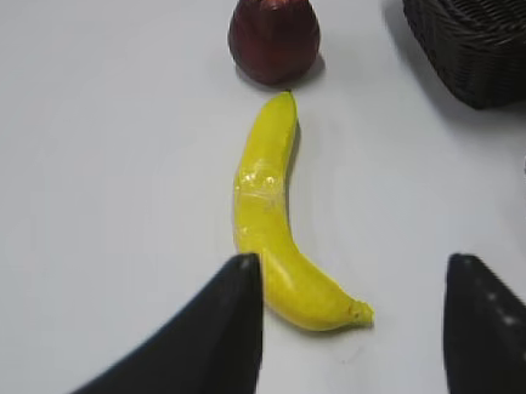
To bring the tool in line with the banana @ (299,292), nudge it left.
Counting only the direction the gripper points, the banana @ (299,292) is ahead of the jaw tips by 18.4 cm.
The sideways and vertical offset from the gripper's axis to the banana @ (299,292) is 2.8 cm to the left and 12.7 cm down.
